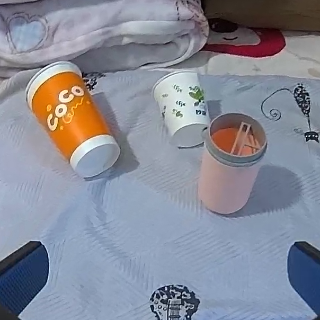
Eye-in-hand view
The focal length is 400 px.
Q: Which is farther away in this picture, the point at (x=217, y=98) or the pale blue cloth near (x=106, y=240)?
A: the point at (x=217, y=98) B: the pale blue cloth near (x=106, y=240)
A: A
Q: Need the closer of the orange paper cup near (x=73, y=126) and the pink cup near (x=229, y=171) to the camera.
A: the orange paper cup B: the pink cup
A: B
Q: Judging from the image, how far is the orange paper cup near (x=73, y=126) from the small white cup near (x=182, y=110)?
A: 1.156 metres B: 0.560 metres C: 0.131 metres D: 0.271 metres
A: C
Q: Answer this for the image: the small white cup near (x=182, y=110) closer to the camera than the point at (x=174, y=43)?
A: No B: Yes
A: B
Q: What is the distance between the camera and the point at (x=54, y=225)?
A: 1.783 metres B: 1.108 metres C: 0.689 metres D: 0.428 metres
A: D
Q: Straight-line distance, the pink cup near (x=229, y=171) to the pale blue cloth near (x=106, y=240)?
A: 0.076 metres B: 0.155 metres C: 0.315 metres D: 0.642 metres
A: B
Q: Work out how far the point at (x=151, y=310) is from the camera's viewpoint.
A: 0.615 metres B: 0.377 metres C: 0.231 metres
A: B
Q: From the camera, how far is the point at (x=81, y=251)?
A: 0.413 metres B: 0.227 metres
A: A
